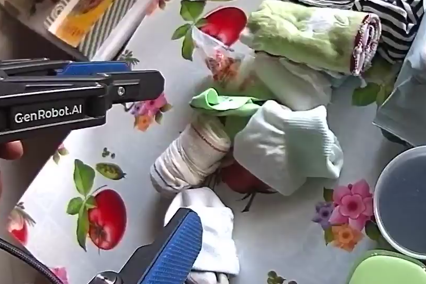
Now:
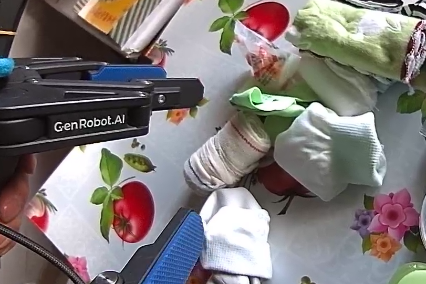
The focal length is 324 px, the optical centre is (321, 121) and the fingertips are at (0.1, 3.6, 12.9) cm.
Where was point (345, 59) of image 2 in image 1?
[297, 56]
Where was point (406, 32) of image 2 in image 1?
[353, 26]
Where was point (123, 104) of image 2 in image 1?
[80, 94]
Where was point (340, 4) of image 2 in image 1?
[291, 5]
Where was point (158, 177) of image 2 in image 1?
[128, 183]
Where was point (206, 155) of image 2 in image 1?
[169, 158]
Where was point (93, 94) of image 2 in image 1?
[52, 86]
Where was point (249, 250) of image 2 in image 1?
[214, 247]
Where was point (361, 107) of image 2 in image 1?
[315, 101]
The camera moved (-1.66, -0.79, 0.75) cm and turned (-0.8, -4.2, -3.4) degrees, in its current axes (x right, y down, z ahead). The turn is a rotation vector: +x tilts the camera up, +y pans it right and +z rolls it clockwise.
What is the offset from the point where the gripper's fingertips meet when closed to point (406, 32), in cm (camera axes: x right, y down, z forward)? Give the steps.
Match in image 1: (353, 26)
Lens distortion: too large to triangulate
Estimated depth ≈ 23.0 cm
Right of the camera ≈ 6.3 cm
Down from the camera ≈ -6.7 cm
From the fingertips = (right, down, depth) - fingertips = (6.3, -6.7, 23.0) - (0.1, 3.6, 12.9) = (6.2, -10.3, 10.1) cm
Between the fingers? no
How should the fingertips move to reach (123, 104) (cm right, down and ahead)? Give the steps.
Match in image 1: (80, 94)
Lens distortion: too large to triangulate
Estimated depth ≈ 12.0 cm
Right of the camera ≈ -8.5 cm
Down from the camera ≈ -0.7 cm
From the fingertips = (right, down, depth) - fingertips = (-8.5, -0.7, 12.0) - (0.1, 3.6, 12.9) = (-8.6, -4.3, -0.9) cm
Between the fingers? no
